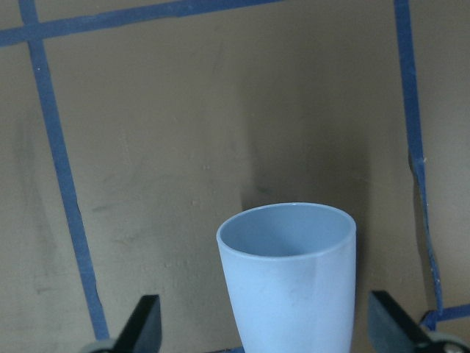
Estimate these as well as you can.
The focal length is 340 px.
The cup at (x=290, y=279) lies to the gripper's right.
